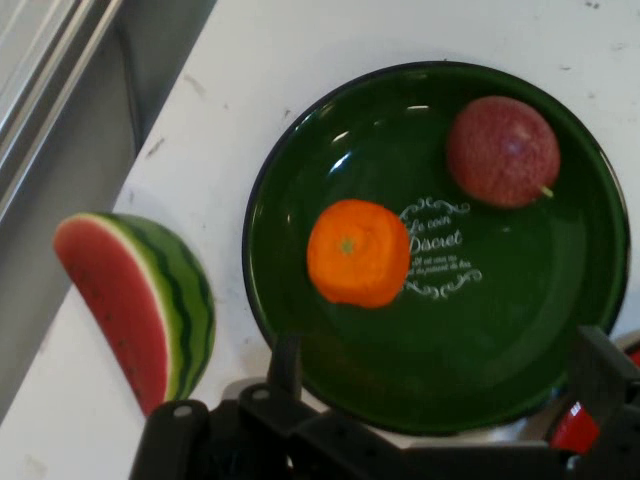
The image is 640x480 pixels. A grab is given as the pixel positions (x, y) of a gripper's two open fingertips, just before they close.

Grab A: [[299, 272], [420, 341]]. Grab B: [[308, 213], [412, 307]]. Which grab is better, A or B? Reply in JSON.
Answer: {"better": "B", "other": "slips"}

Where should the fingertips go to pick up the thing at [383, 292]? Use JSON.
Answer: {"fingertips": [[302, 294], [420, 219]]}

